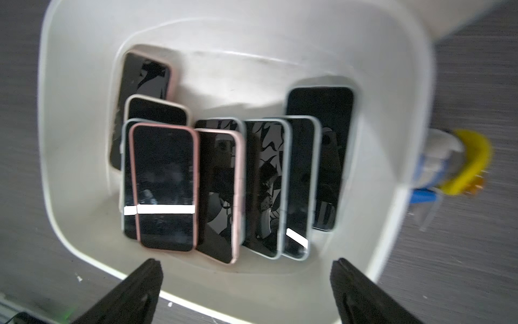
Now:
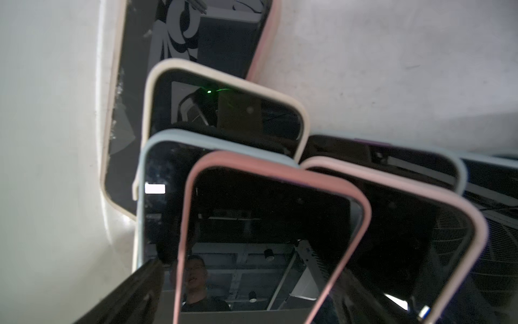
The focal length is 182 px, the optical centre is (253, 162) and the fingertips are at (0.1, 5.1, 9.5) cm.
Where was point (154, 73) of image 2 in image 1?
[128, 100]
